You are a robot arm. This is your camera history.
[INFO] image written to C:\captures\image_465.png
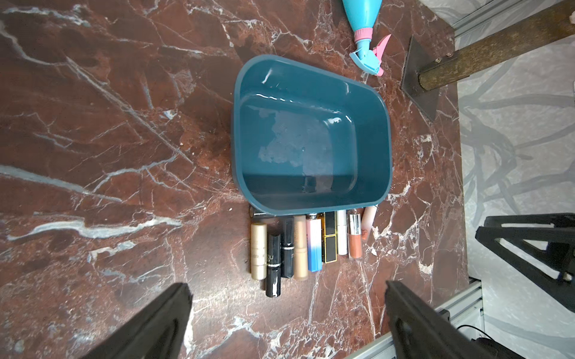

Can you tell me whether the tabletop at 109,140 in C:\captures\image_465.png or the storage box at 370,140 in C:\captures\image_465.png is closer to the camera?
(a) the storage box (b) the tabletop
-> b
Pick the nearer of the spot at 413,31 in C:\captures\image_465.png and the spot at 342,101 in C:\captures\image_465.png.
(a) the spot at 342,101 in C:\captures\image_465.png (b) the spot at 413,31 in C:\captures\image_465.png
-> a
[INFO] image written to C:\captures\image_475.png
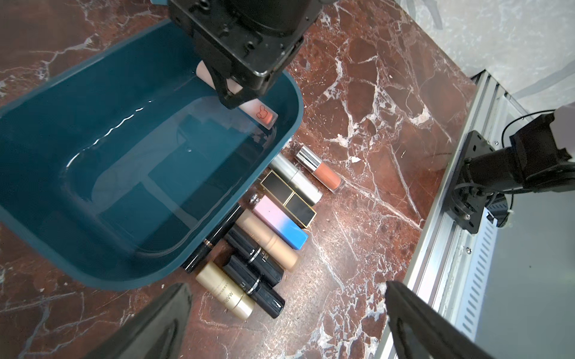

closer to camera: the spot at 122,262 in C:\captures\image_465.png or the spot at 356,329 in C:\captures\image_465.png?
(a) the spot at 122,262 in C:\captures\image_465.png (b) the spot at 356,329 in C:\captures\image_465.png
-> a
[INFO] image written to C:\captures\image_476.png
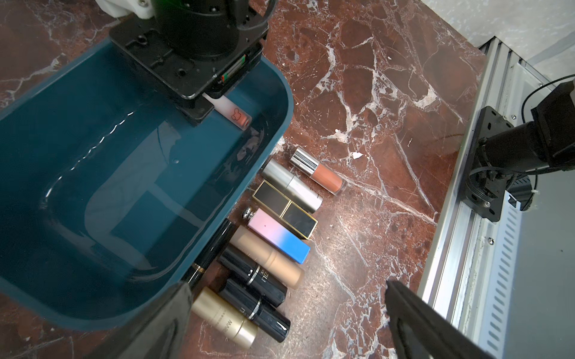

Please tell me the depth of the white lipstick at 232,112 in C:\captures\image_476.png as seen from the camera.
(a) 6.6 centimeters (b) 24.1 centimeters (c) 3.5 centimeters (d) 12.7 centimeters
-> b
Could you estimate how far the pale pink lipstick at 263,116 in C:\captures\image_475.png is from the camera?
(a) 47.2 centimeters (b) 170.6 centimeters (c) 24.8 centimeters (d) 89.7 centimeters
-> c
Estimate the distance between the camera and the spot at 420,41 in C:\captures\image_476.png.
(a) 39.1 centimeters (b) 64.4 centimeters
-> a
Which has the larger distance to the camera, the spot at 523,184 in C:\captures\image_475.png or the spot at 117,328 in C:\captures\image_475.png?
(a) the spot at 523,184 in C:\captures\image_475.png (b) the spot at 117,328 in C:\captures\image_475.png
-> a
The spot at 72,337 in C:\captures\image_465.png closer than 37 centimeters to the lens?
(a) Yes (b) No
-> a
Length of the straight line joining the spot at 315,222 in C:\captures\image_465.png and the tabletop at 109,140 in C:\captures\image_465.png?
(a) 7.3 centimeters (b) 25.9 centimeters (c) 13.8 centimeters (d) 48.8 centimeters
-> b
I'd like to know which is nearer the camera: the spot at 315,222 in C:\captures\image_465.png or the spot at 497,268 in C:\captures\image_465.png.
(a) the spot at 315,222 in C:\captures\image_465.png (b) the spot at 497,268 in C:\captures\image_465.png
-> a
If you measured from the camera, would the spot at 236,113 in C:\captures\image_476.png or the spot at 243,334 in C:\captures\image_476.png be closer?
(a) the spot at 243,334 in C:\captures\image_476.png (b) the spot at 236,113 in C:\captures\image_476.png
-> a
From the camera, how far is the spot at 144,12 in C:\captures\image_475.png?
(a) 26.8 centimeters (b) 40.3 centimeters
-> a
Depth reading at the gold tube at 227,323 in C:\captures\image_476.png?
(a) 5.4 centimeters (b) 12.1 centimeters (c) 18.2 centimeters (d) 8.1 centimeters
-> c
